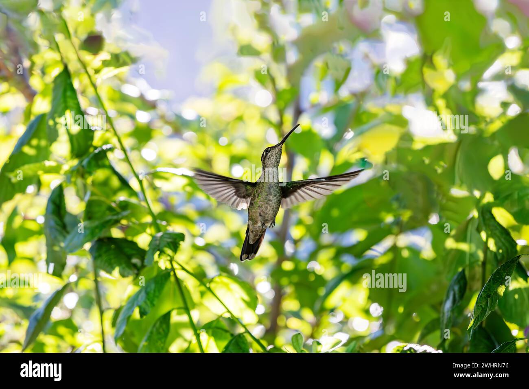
Prompt: Give me the range from the camera to the hummingbird seen at 267,194.
(A) 50.6 cm
(B) 110.8 cm
Response: (A) 50.6 cm

Prompt: I'm curious how wide the thin twig seen at 135,174 is.
Response: 0.3 cm

Prompt: what is distance of the blurred green leaf seen at 55,231 to the camera
(A) 20.8 cm
(B) 34.1 cm
(C) 55.8 cm
Response: (C) 55.8 cm

Prompt: Measure the width of the green leaf seen at 75,109 from the image.
(A) 12.5 cm
(B) 26.6 cm
(C) 5.9 cm
(D) 2.8 cm
Response: (D) 2.8 cm

Prompt: What would the blurred green leaf seen at 55,231 measure tip to tip?
(A) 3.9 cm
(B) 6.8 cm
(C) 20.1 cm
(D) 11.6 cm
Response: (B) 6.8 cm

